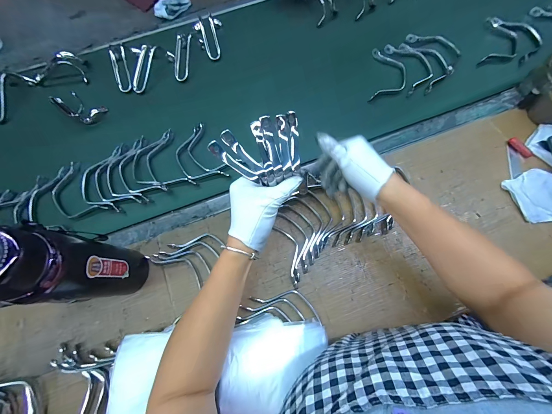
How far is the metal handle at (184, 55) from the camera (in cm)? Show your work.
Edge pixels: (184, 34), (180, 82)
Actual size ≈ 11.3 cm
Size in the image = √((184 - 180)² + (82 - 34)²) = 48 px
Focal length ≈ 250 px
Depth = focal length · actual size / size in the image = 250 · 11.3 / 48 = 58.9 cm
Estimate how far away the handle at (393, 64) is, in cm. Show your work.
Edge pixels: (374, 48), (374, 99)
Actual size ≈ 11.5 cm
Size in the image = 99 - 48 = 51 px
Depth = focal length · actual size / size in the image = 250 · 11.5 / 51 = 56.4 cm
